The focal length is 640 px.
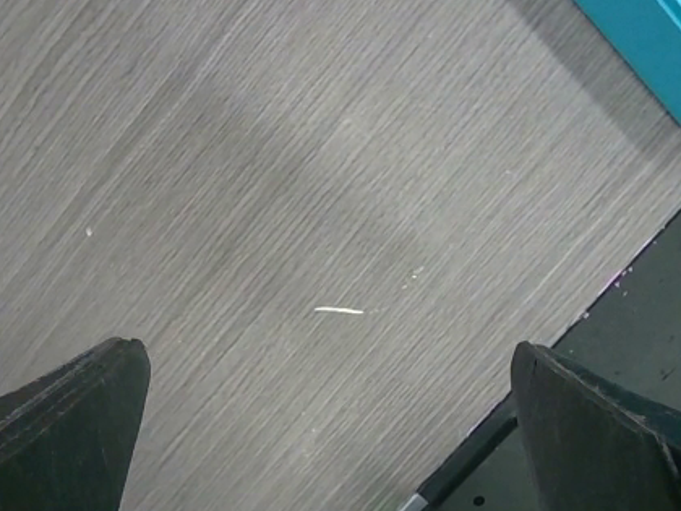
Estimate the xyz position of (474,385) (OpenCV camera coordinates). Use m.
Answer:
(0.070, 0.069, 0.333)

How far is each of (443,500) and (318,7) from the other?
10.22 inches

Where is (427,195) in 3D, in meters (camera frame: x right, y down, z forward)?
(0.042, -0.029, 0.311)

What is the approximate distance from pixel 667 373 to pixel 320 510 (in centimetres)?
20.2

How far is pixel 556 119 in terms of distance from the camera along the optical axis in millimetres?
311

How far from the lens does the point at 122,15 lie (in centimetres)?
28.2

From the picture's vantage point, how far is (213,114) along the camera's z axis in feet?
0.964

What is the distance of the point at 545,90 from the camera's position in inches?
12.10

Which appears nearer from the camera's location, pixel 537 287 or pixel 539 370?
pixel 539 370

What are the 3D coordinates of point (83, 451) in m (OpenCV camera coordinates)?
(-0.046, 0.035, 0.112)

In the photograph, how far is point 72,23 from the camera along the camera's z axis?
0.280 m

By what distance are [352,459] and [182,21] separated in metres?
0.231

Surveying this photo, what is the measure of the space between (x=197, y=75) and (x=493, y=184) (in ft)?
0.490

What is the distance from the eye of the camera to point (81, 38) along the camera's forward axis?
28.2 centimetres

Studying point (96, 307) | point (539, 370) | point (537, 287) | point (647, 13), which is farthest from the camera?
point (537, 287)

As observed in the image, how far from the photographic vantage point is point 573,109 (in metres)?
0.311

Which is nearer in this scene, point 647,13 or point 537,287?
point 647,13

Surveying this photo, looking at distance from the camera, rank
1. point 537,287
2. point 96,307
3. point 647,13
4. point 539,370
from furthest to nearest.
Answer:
point 537,287 > point 96,307 > point 647,13 > point 539,370

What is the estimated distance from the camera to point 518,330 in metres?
0.330

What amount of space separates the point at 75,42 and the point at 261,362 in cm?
17.0

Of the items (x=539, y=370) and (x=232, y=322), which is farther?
(x=232, y=322)

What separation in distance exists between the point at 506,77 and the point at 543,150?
4.0 cm

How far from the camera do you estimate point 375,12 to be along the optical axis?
29.3 cm
